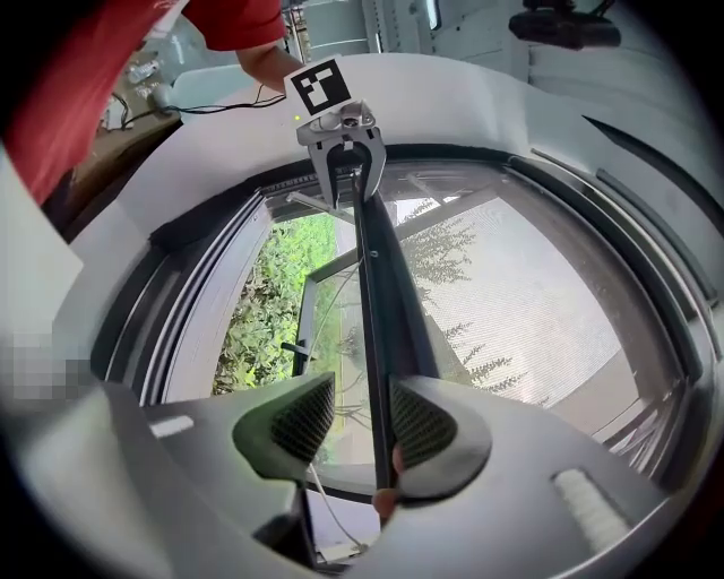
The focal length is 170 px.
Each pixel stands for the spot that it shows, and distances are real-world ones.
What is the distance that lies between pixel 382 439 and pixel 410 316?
8.0cm

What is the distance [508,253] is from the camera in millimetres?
340

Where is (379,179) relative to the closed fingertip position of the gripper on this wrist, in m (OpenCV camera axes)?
(0.037, -0.210, 0.116)

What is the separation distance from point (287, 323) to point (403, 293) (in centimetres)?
63.1

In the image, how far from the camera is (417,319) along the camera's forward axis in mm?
117

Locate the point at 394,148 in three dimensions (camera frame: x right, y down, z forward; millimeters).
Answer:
(92, -358, 368)

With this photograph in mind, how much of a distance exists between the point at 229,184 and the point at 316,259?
2.222 ft

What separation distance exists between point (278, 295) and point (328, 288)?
21.7 centimetres

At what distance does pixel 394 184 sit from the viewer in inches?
17.41

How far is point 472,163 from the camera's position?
368 mm

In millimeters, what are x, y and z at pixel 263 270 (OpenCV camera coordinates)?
(-352, -65, 590)

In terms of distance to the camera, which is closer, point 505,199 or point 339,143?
point 339,143

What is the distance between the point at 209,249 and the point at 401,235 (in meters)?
0.511

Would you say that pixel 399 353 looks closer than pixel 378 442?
No

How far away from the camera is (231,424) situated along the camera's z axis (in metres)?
0.038

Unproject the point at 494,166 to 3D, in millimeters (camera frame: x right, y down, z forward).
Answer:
(398, -356, 364)

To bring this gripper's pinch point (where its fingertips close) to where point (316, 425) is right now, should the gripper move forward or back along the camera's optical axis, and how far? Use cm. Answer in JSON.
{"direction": "back", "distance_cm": 3.0}

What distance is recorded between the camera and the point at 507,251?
0.343 meters

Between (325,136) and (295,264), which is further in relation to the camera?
(295,264)

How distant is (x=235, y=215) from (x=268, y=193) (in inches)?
5.89

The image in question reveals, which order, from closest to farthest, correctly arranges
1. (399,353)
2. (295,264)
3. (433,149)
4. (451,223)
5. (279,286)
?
(399,353) < (433,149) < (451,223) < (279,286) < (295,264)

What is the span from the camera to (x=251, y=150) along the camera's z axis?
1.104 ft

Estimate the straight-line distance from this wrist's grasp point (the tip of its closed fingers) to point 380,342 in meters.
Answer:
0.028

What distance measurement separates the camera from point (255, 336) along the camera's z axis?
0.471 meters

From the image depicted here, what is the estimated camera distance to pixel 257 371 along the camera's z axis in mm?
451

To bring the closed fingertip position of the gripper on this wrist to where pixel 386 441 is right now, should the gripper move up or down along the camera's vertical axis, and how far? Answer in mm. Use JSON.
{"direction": "down", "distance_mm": 34}

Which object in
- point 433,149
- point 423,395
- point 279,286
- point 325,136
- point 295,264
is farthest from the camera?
point 295,264
